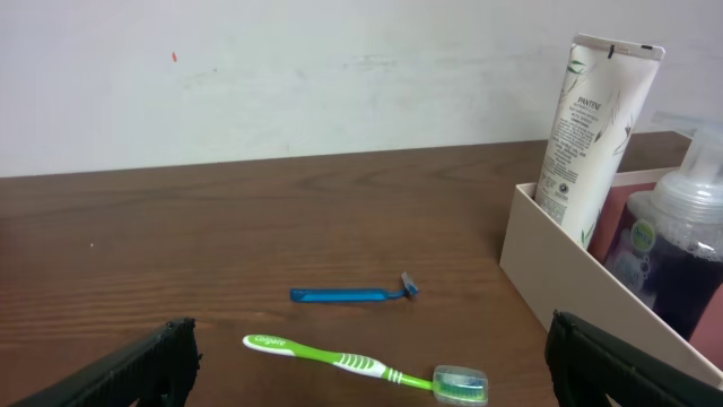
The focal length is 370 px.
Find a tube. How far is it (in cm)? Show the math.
Position in the image: (611, 66)
Endpoints: (551, 217), (620, 42)
Size in pixels = √((620 − 551)² + (217 − 42)²) = 188 px
Real size ≈ 12.8 cm
Distance from the camera = focal length × real size ÷ size in pixels = 370 × 12.8 ÷ 188 = 25.2 cm
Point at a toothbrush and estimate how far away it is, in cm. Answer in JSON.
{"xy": [458, 384], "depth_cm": 24.7}
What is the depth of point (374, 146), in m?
0.613
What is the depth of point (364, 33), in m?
0.520
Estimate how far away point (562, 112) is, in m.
0.269
